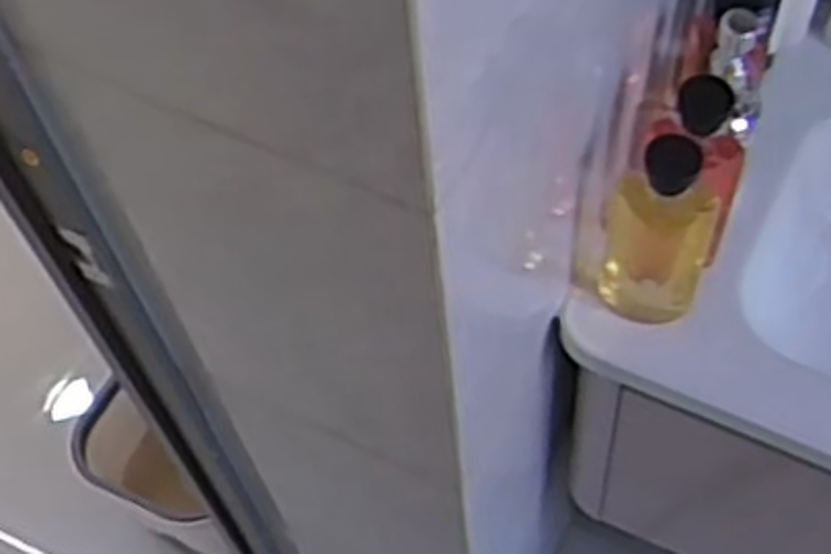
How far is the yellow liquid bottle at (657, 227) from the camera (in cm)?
101.2
